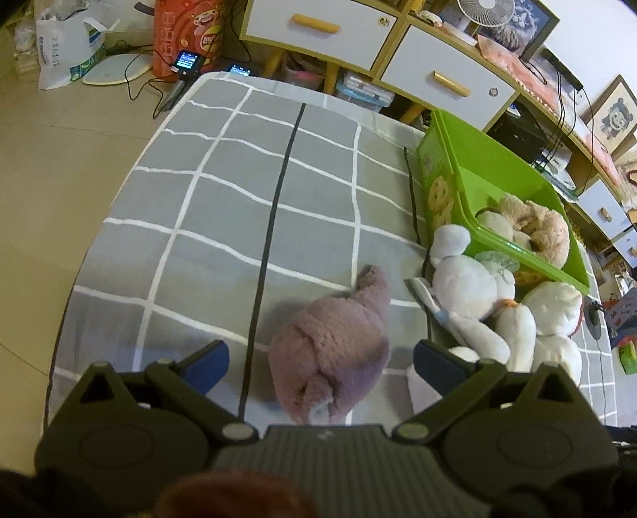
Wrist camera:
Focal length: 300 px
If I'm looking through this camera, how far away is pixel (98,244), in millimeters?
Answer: Approximately 167 millimeters.
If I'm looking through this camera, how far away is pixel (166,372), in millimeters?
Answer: Approximately 81 millimeters.
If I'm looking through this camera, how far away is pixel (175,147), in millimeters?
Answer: Approximately 229 millimeters.
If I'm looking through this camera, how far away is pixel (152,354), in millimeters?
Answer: Approximately 150 millimeters.
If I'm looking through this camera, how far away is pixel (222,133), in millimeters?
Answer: Approximately 255 millimeters.
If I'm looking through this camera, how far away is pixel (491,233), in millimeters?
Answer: Approximately 225 millimeters.
